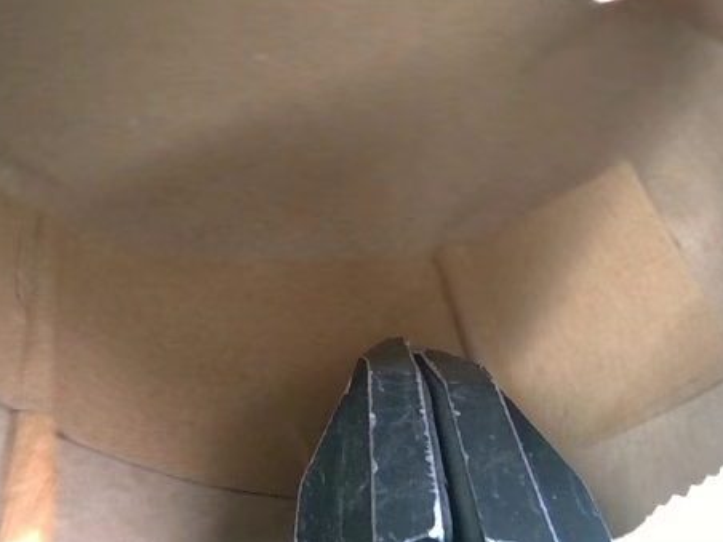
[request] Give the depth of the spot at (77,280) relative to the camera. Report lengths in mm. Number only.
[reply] 95
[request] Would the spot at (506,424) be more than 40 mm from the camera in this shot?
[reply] Yep.
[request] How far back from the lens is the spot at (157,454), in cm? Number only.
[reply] 8.8
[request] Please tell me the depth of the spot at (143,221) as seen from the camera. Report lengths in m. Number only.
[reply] 0.102
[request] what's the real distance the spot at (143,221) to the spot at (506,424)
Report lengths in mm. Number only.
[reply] 65
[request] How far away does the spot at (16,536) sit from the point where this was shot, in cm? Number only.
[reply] 7.5
